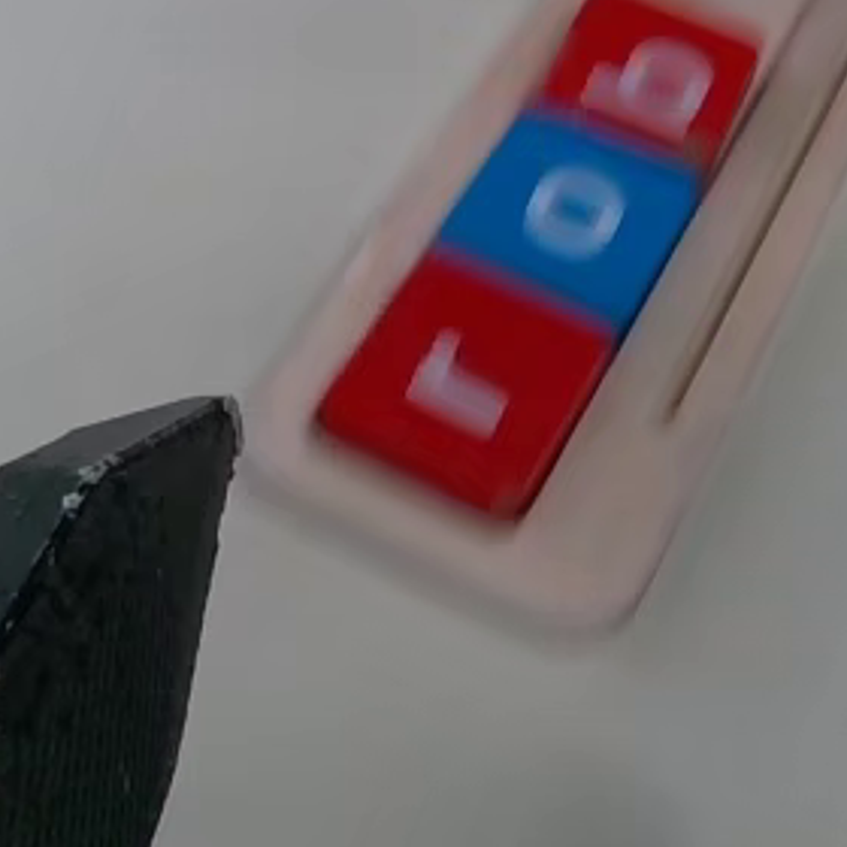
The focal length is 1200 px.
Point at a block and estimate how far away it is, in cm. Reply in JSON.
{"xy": [467, 382], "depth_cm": 16.7}
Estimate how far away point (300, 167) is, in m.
0.195
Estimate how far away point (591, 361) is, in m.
0.169
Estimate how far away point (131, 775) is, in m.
0.077
